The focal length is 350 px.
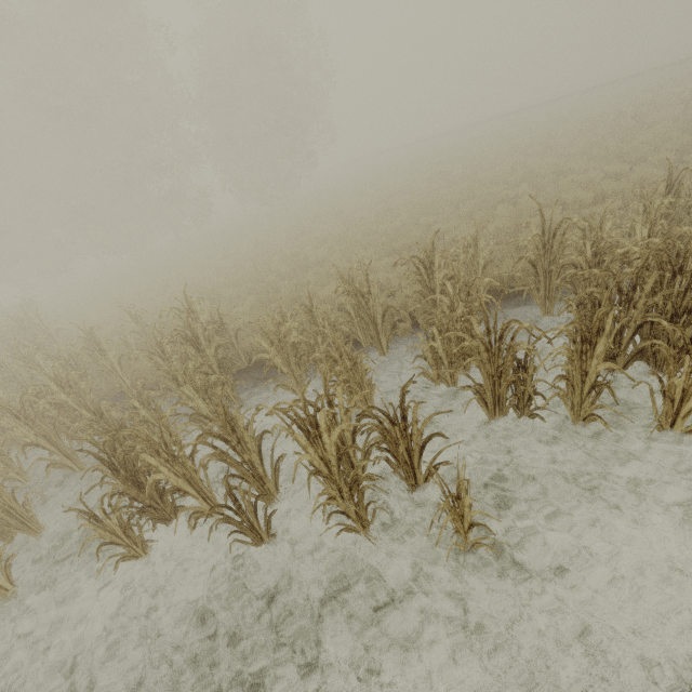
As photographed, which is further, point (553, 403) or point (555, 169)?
point (555, 169)

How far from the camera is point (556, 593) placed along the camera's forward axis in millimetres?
3125

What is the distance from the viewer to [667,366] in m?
3.41

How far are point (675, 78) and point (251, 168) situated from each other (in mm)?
27806

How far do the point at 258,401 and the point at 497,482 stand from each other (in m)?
4.36

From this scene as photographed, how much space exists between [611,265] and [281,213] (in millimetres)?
24520

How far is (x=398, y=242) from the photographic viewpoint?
10.2m

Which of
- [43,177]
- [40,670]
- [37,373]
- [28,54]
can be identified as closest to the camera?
[40,670]

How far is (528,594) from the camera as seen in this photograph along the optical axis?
10.4 ft

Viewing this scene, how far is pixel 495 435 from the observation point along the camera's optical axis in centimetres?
459

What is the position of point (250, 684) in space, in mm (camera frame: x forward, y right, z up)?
(3186, -881, -3121)

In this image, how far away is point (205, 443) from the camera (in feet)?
12.0

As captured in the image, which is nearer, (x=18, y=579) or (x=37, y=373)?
(x=18, y=579)

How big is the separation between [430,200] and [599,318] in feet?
44.8

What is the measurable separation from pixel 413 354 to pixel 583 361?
2887 mm

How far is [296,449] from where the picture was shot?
5.38 metres

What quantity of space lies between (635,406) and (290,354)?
15.9 feet

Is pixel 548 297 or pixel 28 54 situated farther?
pixel 28 54

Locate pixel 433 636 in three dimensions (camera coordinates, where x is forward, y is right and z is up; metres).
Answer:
(3.12, 0.78, -2.61)

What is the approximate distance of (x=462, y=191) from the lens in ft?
44.0

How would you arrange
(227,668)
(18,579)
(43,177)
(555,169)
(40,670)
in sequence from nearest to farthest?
(227,668) → (40,670) → (18,579) → (555,169) → (43,177)
